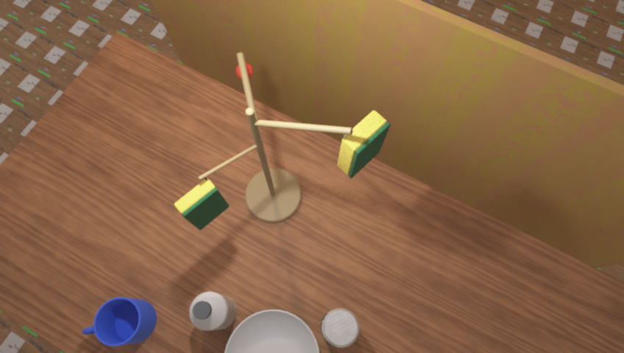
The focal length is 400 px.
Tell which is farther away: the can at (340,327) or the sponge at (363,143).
The can
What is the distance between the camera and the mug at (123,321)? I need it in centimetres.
82.7 centimetres
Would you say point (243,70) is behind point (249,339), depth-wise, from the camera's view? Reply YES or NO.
NO
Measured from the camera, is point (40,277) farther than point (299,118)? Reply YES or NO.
NO
